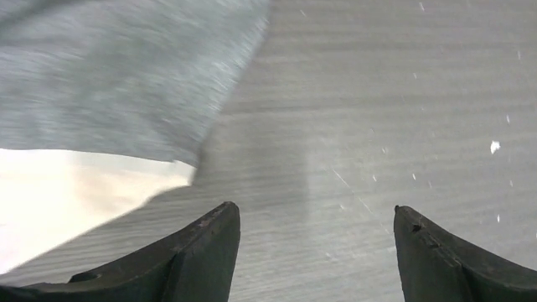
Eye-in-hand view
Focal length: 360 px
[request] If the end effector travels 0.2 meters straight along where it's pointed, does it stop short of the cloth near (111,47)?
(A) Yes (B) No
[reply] (B) No
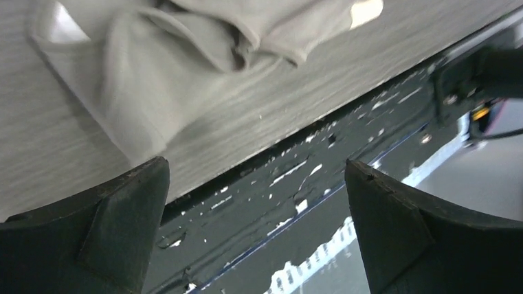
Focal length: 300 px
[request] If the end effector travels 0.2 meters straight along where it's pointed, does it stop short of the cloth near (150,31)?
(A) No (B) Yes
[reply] (A) No
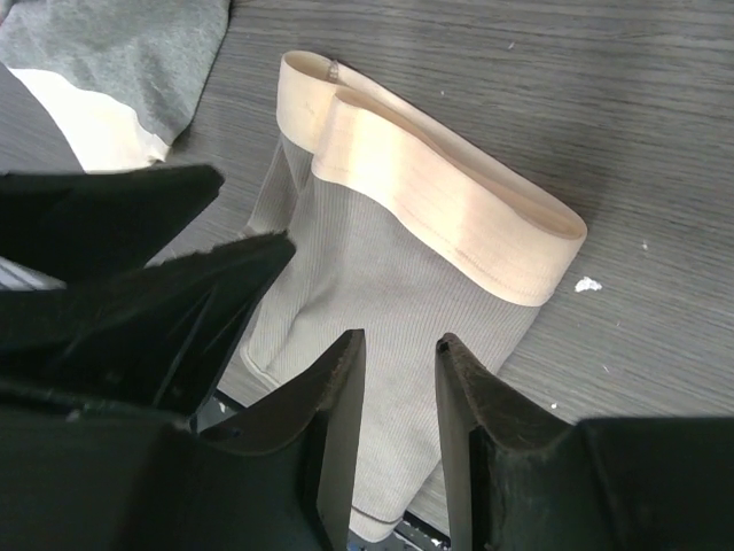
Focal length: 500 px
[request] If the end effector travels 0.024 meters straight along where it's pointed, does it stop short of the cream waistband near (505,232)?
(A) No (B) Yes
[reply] (B) Yes
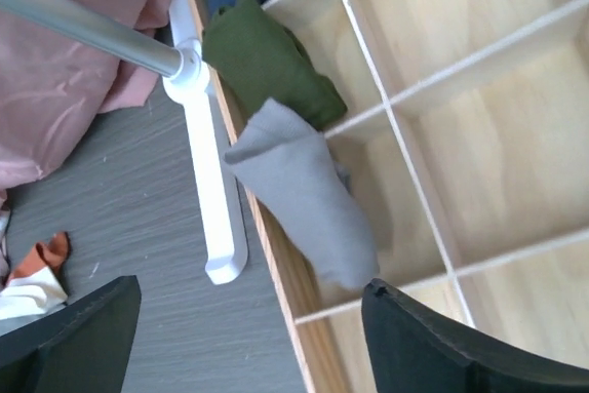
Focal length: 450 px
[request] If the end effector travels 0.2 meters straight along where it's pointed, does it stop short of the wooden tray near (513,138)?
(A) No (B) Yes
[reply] (A) No
